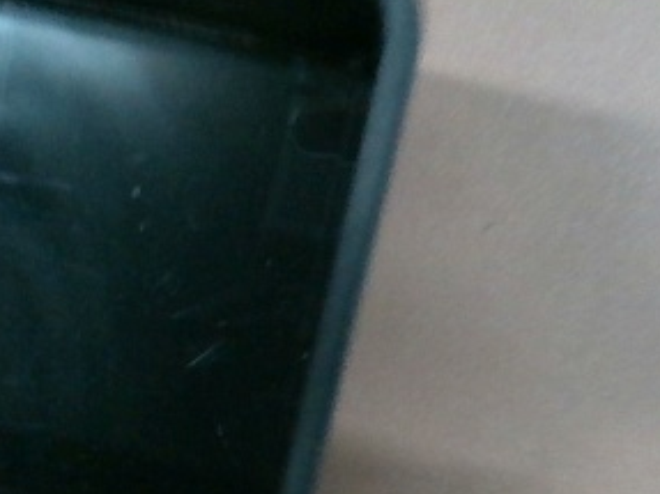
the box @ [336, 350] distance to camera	200 mm
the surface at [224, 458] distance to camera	213 mm
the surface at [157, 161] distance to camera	206 mm
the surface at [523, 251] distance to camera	207 mm
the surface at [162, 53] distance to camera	204 mm
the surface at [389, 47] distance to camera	176 mm
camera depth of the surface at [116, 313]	212 mm
